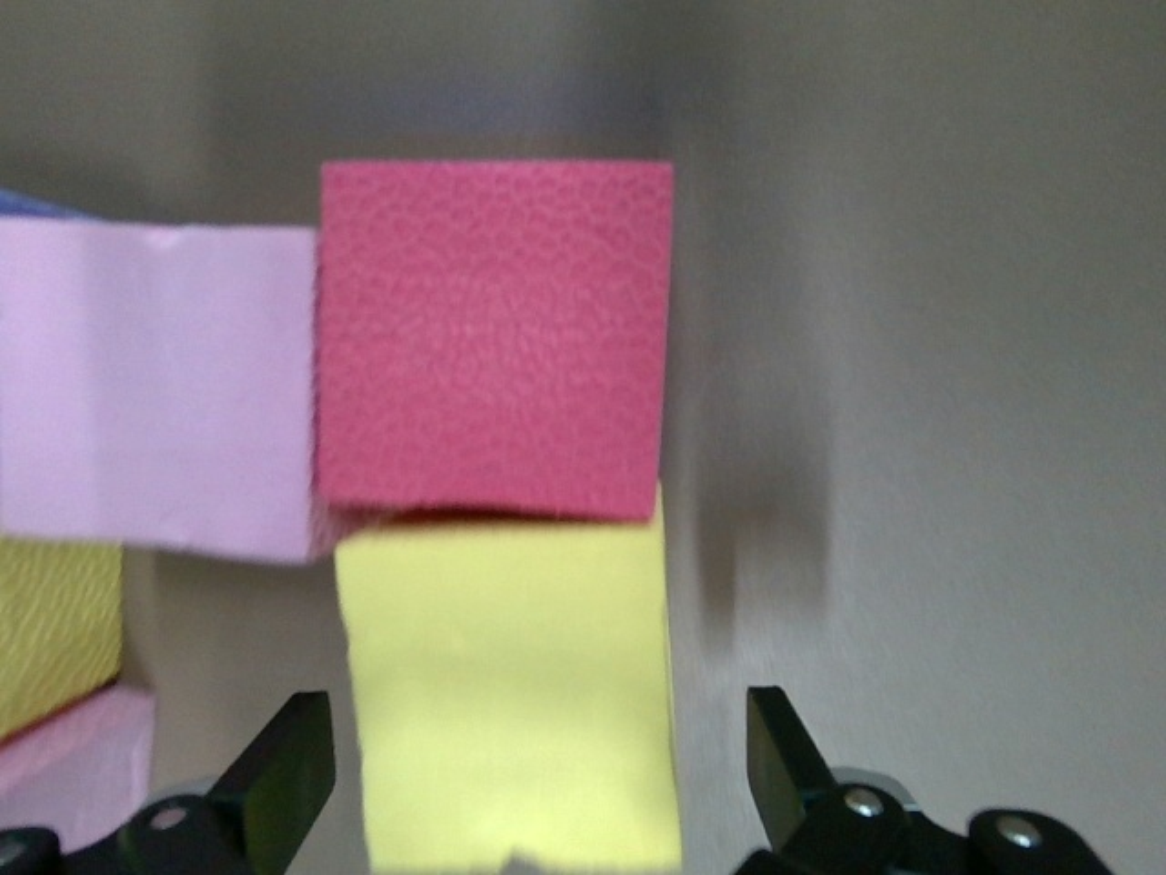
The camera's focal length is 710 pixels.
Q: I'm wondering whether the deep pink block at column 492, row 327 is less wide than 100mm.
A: Yes
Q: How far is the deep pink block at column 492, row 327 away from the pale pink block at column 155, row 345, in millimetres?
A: I'd say 54mm.
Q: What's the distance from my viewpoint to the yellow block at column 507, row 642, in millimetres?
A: Depth: 121mm.
